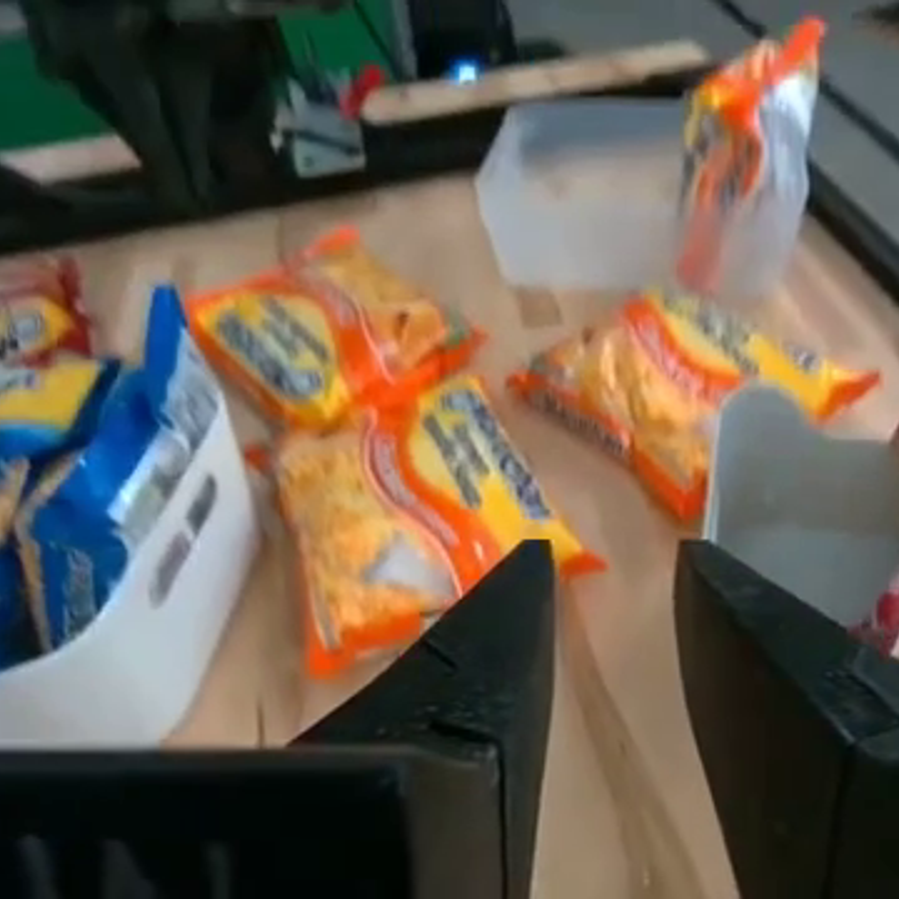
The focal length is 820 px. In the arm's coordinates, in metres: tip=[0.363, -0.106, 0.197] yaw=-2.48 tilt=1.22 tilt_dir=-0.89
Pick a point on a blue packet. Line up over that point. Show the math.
Blue packet: pixel (91, 510)
Going straight down, the gripper lands: below the image
Gap right in the image ≈ -0.153 m
Gap up in the image ≈ 0.098 m
Image right, in the arm's axes = (cos(yaw), sin(yaw)) = (cos(-2.48), sin(-2.48)) = (-0.789, -0.614)
Image up, in the arm's axes = (-sin(yaw), cos(yaw)) = (0.614, -0.789)
Move = gap right × image right + gap up × image up = -0.153 × (-0.789, -0.614) + 0.098 × (0.614, -0.789) = (0.181, 0.017) m
New position = tip + move = (0.363, -0.106) + (0.181, 0.017) = (0.544, -0.089) m
Distance to move = √(0.181² + 0.017²) = 0.182 m
Already lined up (within 0.02 m)? 0.182 ≥ 0.02, so no
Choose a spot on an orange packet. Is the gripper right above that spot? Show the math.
Orange packet: pixel (328, 338)
Going straight down, the gripper lands: below the image
Gap right in the image ≈ -0.141 m
Gap up in the image ≈ 0.294 m
Image right, in the arm's axes = (cos(yaw), sin(yaw)) = (cos(-2.48), sin(-2.48)) = (-0.789, -0.614)
Image up, in the arm's axes = (-sin(yaw), cos(yaw)) = (0.614, -0.789)
Move = gap right × image right + gap up × image up = -0.141 × (-0.789, -0.614) + 0.294 × (0.614, -0.789) = (0.292, -0.145) m
New position = tip + move = (0.363, -0.106) + (0.292, -0.145) = (0.655, -0.251) m
Distance to move = √(0.292² + (-0.145)²) = 0.326 m
Lined up (within 0.02 m)? 0.326 ≥ 0.02, so no
